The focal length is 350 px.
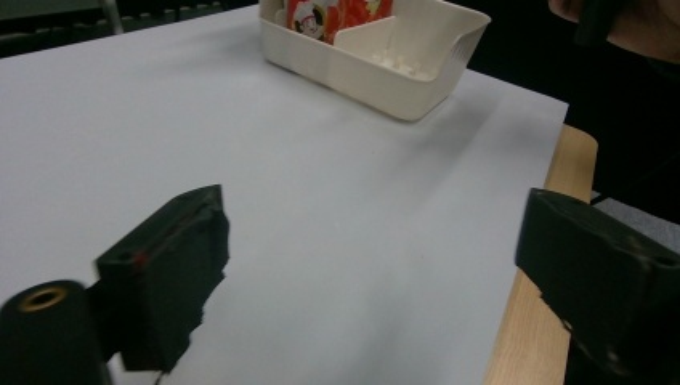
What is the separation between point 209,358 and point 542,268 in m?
0.155

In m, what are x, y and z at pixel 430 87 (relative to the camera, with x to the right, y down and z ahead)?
(0.086, -0.101, 0.333)

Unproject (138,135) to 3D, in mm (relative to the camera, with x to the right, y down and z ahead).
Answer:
(-167, -48, 288)

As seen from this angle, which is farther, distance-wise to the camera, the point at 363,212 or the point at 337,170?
the point at 337,170

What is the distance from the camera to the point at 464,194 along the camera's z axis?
0.291 meters

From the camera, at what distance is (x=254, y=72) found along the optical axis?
15.75 inches

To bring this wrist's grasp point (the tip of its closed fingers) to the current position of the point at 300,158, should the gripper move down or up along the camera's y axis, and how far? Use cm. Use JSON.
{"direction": "up", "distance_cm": 3.7}

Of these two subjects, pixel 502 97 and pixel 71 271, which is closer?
pixel 71 271

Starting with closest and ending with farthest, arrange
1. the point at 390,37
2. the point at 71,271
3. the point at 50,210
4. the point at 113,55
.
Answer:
the point at 71,271 → the point at 50,210 → the point at 113,55 → the point at 390,37

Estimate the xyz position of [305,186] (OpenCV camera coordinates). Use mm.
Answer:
(-27, -5, 271)

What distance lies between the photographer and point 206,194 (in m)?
0.084

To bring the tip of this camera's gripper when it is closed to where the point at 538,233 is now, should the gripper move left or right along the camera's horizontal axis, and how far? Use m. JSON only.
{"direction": "right", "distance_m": 0.038}

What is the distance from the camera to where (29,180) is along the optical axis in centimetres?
23.6

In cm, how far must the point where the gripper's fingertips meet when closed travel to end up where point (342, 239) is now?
12.6

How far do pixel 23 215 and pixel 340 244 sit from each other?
199 mm

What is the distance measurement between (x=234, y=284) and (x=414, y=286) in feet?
0.356

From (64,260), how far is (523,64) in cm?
85.3

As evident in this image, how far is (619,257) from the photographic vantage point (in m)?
0.062

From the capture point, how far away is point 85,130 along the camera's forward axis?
0.926 ft

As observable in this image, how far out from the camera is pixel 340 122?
1.138 ft

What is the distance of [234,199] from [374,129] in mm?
162

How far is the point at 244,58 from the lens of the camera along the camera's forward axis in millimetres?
425

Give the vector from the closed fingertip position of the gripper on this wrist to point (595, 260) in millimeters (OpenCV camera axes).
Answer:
(40, 6, -46)

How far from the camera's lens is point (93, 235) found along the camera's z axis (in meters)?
0.211

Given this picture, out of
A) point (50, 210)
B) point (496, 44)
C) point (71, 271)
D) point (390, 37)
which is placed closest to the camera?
point (71, 271)

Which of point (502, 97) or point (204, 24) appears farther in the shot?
point (204, 24)

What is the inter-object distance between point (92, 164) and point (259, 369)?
7.83 inches
